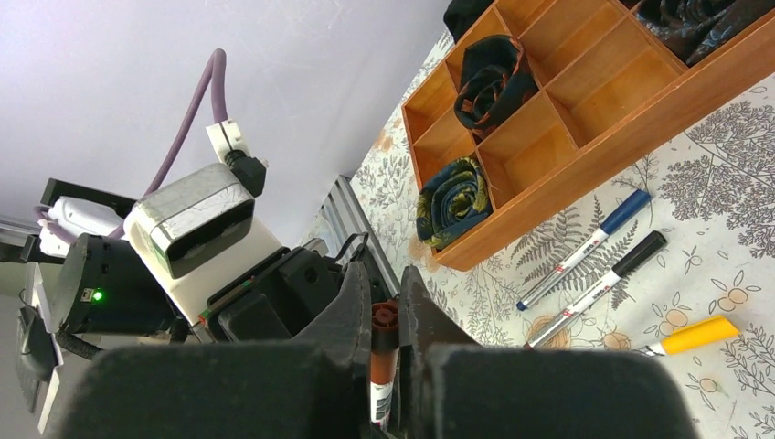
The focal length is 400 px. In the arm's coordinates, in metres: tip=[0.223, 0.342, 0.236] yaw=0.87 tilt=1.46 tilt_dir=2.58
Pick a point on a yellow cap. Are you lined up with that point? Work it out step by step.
Yellow cap: at (708, 331)
Spot straight below the gripper: (652, 350)
Error right in the picture: about 0.039 m
Error up in the picture: about 0.004 m
Picture right, in the arm's axes = (cos(yaw), sin(yaw)) = (cos(0.87), sin(0.87)) = (0.645, 0.764)
Picture up, in the arm's axes = (-sin(yaw), cos(yaw)) = (-0.764, 0.645)
Move = error right * picture right + error up * picture up = 0.039 * (0.645, 0.764) + 0.004 * (-0.764, 0.645) = (0.022, 0.032) m
Goal = tip + move = (0.223, 0.342) + (0.022, 0.032) = (0.245, 0.374) m
Distance to move = sqrt(0.022^2 + 0.032^2) = 0.039 m
Lined up (within 0.02 m)? 0.039 >= 0.02, so no
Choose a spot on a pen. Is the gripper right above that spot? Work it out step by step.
Pen: at (639, 198)
Spot straight below the gripper: (652, 350)
Error right in the picture: about 0.028 m (measured parallel to the ground, though from here the point appears left of the landing spot)
Error up in the picture: about 0.108 m
Picture right, in the arm's axes = (cos(yaw), sin(yaw)) = (cos(0.87), sin(0.87)) = (0.645, 0.764)
Picture up, in the arm's axes = (-sin(yaw), cos(yaw)) = (-0.764, 0.645)
Move = error right * picture right + error up * picture up = 0.028 * (0.645, 0.764) + 0.108 * (-0.764, 0.645) = (-0.064, 0.091) m
Goal = tip + move = (0.223, 0.342) + (-0.064, 0.091) = (0.159, 0.433) m
Distance to move = sqrt((-0.064)^2 + 0.091^2) = 0.111 m
Lined up (within 0.02 m)? 0.111 >= 0.02, so no
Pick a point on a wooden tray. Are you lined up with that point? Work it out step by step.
Wooden tray: at (620, 98)
Spot straight below the gripper: (652, 350)
Error right in the picture: about 0.040 m (measured parallel to the ground, though from here the point appears left of the landing spot)
Error up in the picture: about 0.209 m
Picture right, in the arm's axes = (cos(yaw), sin(yaw)) = (cos(0.87), sin(0.87)) = (0.645, 0.764)
Picture up, in the arm's axes = (-sin(yaw), cos(yaw)) = (-0.764, 0.645)
Move = error right * picture right + error up * picture up = 0.040 * (0.645, 0.764) + 0.209 * (-0.764, 0.645) = (-0.134, 0.165) m
Goal = tip + move = (0.223, 0.342) + (-0.134, 0.165) = (0.089, 0.507) m
Distance to move = sqrt((-0.134)^2 + 0.165^2) = 0.213 m
Lined up (within 0.02 m)? 0.213 >= 0.02, so no
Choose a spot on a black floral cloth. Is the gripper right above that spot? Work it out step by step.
Black floral cloth: at (483, 87)
Spot straight below the gripper: (652, 350)
Error right in the picture: about -0.063 m
Error up in the picture: about 0.278 m
Picture right, in the arm's axes = (cos(yaw), sin(yaw)) = (cos(0.87), sin(0.87)) = (0.645, 0.764)
Picture up, in the arm's axes = (-sin(yaw), cos(yaw)) = (-0.764, 0.645)
Move = error right * picture right + error up * picture up = -0.063 * (0.645, 0.764) + 0.278 * (-0.764, 0.645) = (-0.253, 0.131) m
Goal = tip + move = (0.223, 0.342) + (-0.253, 0.131) = (-0.030, 0.473) m
Distance to move = sqrt((-0.253)^2 + 0.131^2) = 0.285 m
Lined up (within 0.02 m)? 0.285 >= 0.02, so no
